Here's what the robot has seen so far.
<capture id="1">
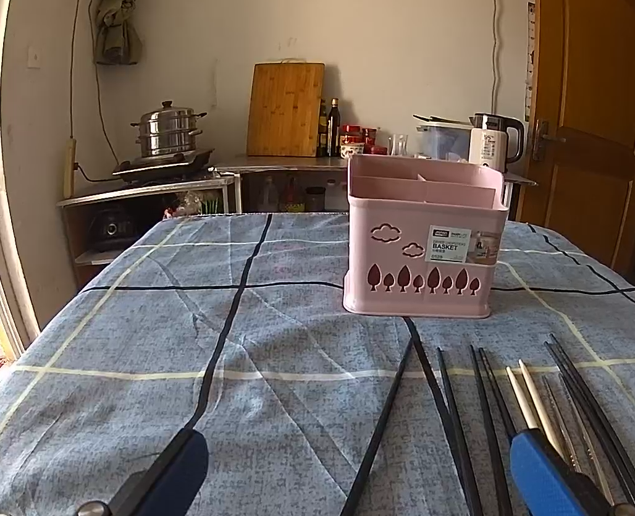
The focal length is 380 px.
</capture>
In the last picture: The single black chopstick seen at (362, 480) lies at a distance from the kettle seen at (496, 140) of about 1.3 m.
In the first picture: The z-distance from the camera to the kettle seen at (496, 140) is 1.2 m.
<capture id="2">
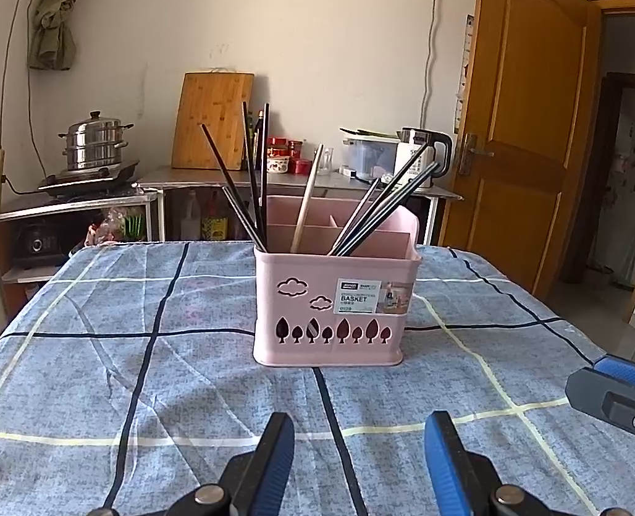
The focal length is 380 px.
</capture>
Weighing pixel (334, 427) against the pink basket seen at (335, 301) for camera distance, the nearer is pixel (334, 427).
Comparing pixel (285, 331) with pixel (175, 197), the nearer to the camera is pixel (285, 331).
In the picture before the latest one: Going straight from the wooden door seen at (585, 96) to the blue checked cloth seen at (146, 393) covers 1.8 m.
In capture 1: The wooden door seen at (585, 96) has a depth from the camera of 1.2 m.
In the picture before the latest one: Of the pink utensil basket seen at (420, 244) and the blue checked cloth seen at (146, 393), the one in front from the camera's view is the blue checked cloth.
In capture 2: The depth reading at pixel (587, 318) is 2.2 m.
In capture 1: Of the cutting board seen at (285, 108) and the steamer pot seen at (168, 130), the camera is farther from the cutting board.
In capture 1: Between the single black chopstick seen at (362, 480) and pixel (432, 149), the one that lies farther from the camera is pixel (432, 149).
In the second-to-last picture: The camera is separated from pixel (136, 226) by 1.4 m.
